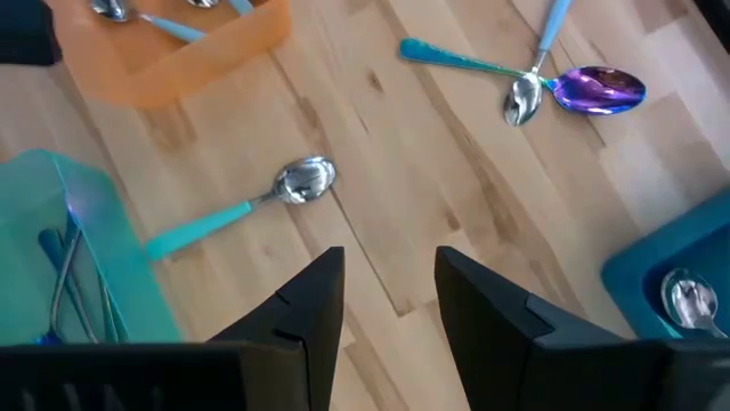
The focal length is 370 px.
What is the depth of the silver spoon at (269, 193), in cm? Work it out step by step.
Actual size ≈ 18.7 cm
Endpoints: (150, 240), (334, 169)
Size in the image = sqrt((334 - 150)^2 + (240 - 169)^2) = 197 px
Depth = focal length * actual size / size in the image = 370 * 18.7 / 197 = 35.1 cm
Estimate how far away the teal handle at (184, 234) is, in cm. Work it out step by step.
Actual size ≈ 10.8 cm
Endpoints: (147, 253), (248, 202)
Size in the image = sqrt((248 - 147)^2 + (253 - 202)^2) = 113 px
Depth = focal length * actual size / size in the image = 370 * 10.8 / 113 = 35.4 cm
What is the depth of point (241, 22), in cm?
30.4
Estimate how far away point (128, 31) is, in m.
0.365
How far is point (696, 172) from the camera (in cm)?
31.6
